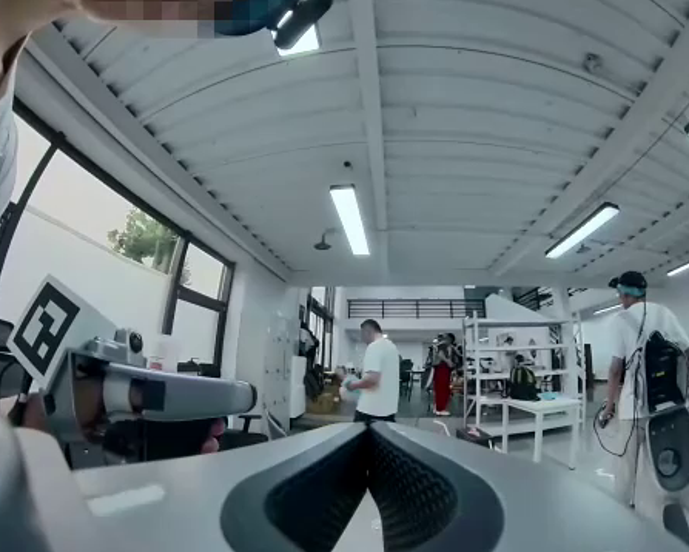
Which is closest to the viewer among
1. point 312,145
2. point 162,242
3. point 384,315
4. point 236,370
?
point 312,145

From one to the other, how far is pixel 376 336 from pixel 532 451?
2.581m

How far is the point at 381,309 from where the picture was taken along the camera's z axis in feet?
16.334

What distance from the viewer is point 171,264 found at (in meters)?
2.462

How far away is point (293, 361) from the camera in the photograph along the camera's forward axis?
3739mm

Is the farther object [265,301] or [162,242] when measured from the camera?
[265,301]

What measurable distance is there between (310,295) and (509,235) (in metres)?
4.002

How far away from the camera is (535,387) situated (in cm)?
194.9

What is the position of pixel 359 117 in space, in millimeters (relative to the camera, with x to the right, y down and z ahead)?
(88, -1154, 1583)

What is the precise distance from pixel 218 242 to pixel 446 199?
2796 mm

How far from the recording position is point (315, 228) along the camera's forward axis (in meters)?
3.134

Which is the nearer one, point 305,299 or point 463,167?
point 463,167

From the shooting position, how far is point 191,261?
280.1 cm

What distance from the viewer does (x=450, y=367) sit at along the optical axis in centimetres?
338.6

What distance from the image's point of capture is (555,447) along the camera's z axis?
1.734 meters

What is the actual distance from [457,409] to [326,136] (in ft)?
14.489

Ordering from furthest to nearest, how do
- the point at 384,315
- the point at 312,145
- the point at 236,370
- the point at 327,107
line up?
the point at 384,315
the point at 236,370
the point at 312,145
the point at 327,107

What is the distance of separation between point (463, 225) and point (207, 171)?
2.908 m

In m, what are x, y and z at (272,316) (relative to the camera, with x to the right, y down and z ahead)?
(-1.006, 0.545, 3.161)

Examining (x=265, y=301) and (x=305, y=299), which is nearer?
(x=265, y=301)

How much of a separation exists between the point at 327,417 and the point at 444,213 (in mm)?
3620

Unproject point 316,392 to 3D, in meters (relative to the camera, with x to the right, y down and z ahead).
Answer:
(-0.542, 2.091, 3.916)

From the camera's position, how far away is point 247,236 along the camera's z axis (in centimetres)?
322.9
